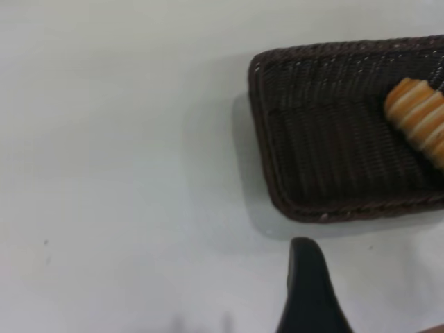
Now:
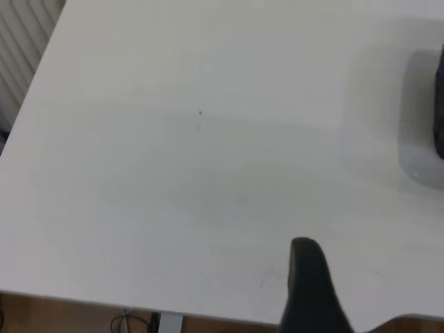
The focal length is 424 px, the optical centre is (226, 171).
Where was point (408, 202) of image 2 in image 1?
[269, 263]
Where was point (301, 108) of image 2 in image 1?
[147, 200]
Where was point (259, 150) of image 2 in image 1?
[119, 264]
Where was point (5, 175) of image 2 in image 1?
out of view
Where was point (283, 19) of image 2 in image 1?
[97, 101]
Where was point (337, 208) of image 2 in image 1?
[210, 297]
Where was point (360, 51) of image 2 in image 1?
[185, 115]
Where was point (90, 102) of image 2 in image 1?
out of view
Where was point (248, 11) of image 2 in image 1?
[56, 103]
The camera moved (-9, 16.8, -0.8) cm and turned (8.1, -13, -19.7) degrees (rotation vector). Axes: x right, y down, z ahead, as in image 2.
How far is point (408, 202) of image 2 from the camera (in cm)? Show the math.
Same point in image 1: (269, 263)
Lens distortion: small
With the camera's turn undone = (269, 263) rotated by (-8.1, 13, 19.7) degrees = (324, 360)
Parallax in y = 360 - 202 = 158 px
Pixels from centre = 360 - 171 = 189 px
Depth = (focal length * move down - pixels from centre * move ahead) / parallax = (424 * 16.8 - 189 * (-0.8)) / 158 = (7123.2 - (-151.2)) / 158 = 7274.4 / 158 = 46.0 cm
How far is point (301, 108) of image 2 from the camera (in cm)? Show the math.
Same point in image 1: (147, 200)
Lens distortion: small
With the camera's turn undone = (147, 200) rotated by (-8.1, 13, 19.7) degrees = (227, 247)
Parallax in y = 247 - 108 = 139 px
Pixels from centre = 247 - 171 = 76 px
Depth = (focal length * move down - pixels from centre * move ahead) / parallax = (424 * 16.8 - 76 * (-0.8)) / 139 = (7123.2 - (-60.8)) / 139 = 7184 / 139 = 51.7 cm
